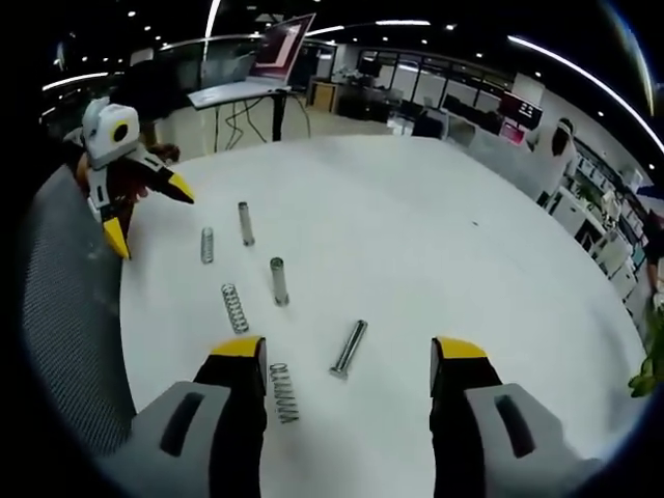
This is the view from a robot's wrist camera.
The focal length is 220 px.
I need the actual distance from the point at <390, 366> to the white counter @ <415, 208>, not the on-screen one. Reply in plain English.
Around 29.7 cm.
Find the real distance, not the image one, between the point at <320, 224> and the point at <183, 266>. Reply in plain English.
About 19.6 cm apart.
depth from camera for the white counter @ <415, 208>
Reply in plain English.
It's 39.1 cm away.
